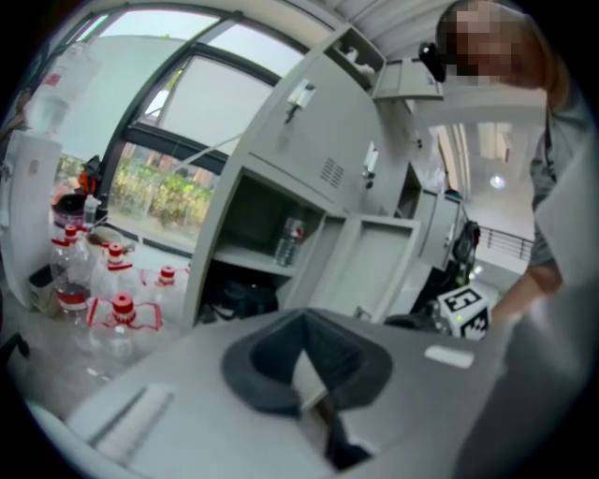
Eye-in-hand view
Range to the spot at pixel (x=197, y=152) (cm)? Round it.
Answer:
About 68 cm.
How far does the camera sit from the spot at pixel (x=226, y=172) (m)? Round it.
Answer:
About 0.25 m.
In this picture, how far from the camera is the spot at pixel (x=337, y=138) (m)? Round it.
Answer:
Maybe 0.34 m.
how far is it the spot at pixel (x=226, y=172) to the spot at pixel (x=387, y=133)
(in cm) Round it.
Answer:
Best guess: 59 cm.
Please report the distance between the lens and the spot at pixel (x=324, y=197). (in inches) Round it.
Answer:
Approximately 14 in.
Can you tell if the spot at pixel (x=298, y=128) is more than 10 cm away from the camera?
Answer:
Yes
